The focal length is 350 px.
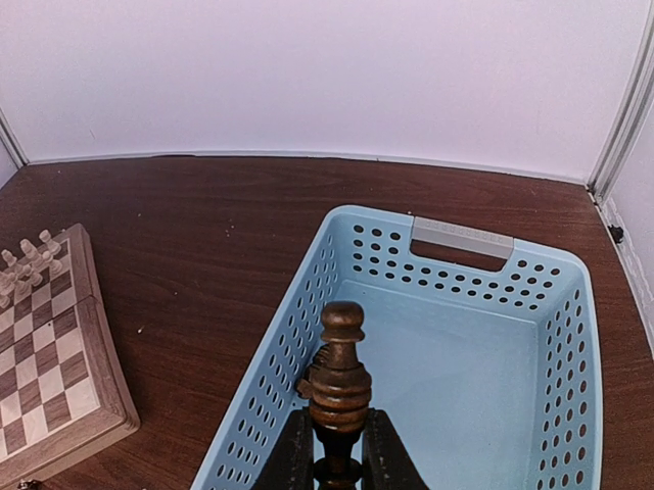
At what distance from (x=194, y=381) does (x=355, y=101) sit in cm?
37.7

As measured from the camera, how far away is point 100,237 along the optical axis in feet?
1.260

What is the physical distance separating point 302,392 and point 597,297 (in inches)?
12.16

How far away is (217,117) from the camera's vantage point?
478mm

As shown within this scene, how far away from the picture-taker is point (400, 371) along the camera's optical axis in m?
0.258

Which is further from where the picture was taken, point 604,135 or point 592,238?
point 604,135

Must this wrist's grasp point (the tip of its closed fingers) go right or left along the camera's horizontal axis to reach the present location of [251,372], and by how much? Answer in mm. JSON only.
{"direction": "left", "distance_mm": 46}

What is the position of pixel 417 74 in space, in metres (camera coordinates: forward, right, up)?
(0.387, 0.106, 0.208)

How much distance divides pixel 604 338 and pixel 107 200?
641 millimetres

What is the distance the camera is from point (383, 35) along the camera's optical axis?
0.359 metres

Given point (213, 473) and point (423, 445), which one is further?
point (423, 445)

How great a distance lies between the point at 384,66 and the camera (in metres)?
0.389

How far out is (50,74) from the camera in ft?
1.425

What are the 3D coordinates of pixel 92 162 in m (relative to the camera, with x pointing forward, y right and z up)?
(0.521, -0.439, 0.145)

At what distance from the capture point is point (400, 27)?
0.348 meters

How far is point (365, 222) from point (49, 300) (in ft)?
1.120

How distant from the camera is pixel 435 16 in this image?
33.1 cm

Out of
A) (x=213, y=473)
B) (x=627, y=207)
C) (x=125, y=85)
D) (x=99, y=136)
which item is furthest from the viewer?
(x=99, y=136)

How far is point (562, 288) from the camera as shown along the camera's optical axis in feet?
0.772

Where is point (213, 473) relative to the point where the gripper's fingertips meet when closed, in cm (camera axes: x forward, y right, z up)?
(5.4, -6.4, -6.6)

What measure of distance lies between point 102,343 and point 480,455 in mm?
326

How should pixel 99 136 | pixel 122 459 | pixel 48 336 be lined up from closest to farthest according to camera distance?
1. pixel 122 459
2. pixel 48 336
3. pixel 99 136

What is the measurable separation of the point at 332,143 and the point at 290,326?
0.330 metres

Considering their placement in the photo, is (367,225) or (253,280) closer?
(367,225)

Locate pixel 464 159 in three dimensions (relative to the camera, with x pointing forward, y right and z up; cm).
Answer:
(46.4, 19.1, 11.8)

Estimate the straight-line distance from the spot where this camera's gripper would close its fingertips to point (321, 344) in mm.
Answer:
199

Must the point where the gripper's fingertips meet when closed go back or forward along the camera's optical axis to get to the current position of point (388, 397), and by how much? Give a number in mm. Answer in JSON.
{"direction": "forward", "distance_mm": 152}
